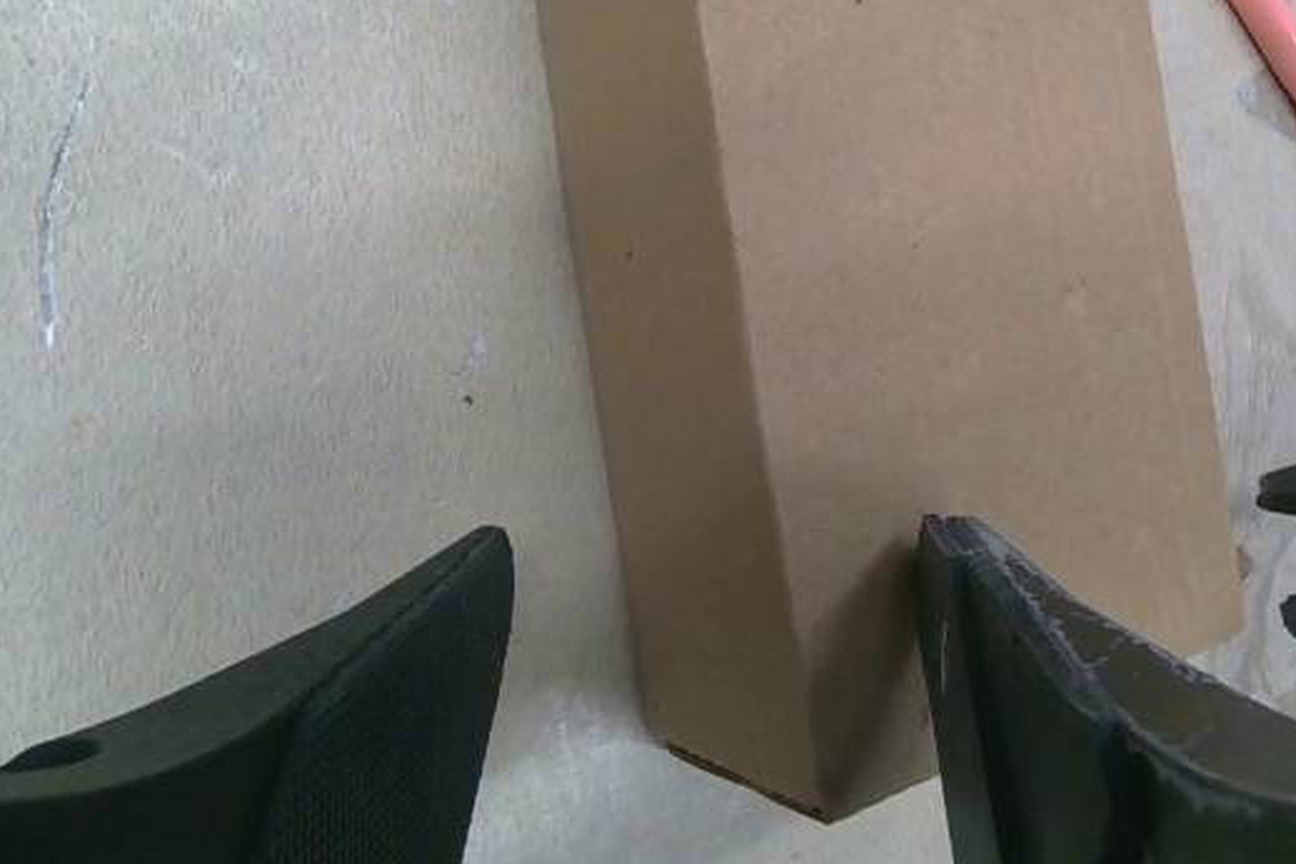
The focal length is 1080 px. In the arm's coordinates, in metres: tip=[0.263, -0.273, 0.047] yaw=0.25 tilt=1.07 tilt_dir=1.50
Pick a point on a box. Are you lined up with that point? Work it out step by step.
Box: at (867, 158)
Where the gripper would land if lowered vertically: (728, 537)
Gap right in the picture ≈ 0.012 m
Gap up in the picture ≈ 0.053 m
Picture right, in the arm's axes = (cos(yaw), sin(yaw)) = (cos(0.25), sin(0.25)) = (0.969, 0.247)
Picture up, in the arm's axes = (-sin(yaw), cos(yaw)) = (-0.247, 0.969)
Move = gap right × picture right + gap up × picture up = 0.012 × (0.969, 0.247) + 0.053 × (-0.247, 0.969) = (-0.001, 0.054) m
Goal = tip + move = (0.263, -0.273) + (-0.001, 0.054) = (0.262, -0.219) m
Distance to move = √((-0.001)² + 0.054²) = 0.054 m
Lined up (within 0.02 m)? 0.054 ≥ 0.02, so no
